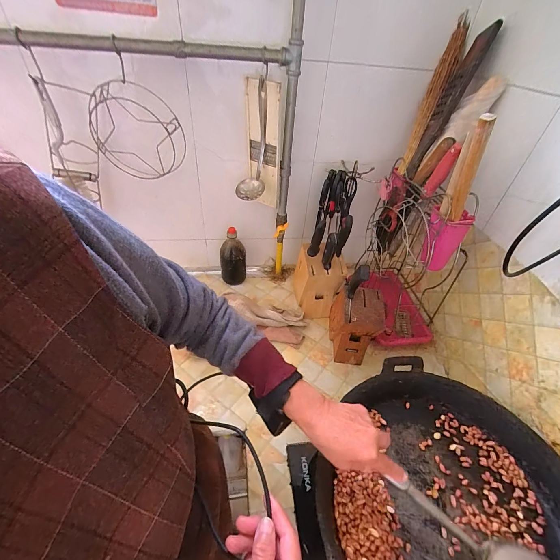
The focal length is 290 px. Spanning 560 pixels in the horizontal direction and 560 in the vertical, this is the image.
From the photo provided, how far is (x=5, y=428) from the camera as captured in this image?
15.2 cm

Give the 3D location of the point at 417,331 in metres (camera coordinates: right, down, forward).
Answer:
(0.369, 0.139, 0.769)

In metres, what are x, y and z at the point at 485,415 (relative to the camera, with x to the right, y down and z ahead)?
(0.382, 0.252, 0.533)

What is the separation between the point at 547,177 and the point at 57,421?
2.306 ft

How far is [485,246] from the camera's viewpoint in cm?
58.7

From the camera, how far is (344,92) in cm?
84.1

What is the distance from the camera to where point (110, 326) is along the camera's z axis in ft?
0.66

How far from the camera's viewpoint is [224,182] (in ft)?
2.47

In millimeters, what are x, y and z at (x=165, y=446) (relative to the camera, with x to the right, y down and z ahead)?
(-95, 138, 238)

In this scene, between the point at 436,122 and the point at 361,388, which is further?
the point at 436,122

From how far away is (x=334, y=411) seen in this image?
0.37 metres

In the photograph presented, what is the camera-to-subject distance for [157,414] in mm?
230

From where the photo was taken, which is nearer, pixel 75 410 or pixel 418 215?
pixel 75 410

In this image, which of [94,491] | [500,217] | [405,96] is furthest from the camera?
[405,96]

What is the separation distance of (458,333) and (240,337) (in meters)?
0.56

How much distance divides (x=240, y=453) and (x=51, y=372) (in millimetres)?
1184

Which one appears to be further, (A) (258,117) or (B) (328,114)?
(B) (328,114)

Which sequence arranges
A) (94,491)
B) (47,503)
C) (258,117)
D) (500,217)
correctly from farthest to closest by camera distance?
(258,117), (500,217), (94,491), (47,503)

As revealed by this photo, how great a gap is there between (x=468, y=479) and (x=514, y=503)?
7.1 cm

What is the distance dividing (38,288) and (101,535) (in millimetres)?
174

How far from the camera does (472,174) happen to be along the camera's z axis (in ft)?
1.50

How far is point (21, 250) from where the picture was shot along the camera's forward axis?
0.529ft

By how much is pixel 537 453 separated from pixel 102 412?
25.84 inches
